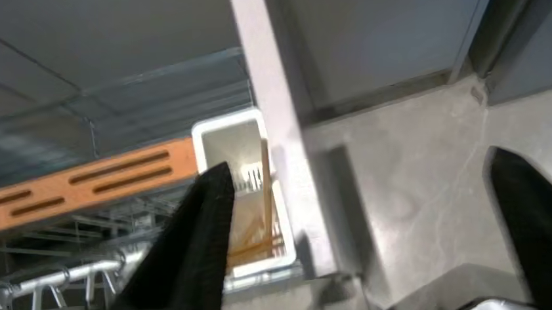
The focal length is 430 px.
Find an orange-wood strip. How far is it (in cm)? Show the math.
Position in the image: (143, 170)
Endpoints: (46, 176), (57, 215)
Size in the image = √((57 - 46)² + (215 - 176)²) = 41 px
True size ≈ 4.5 cm
Distance from the camera = focal length · true size / size in the image = 430 · 4.5 / 41 = 47.2 cm
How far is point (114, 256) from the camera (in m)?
0.54
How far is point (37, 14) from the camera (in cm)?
47.4
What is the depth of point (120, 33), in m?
0.54
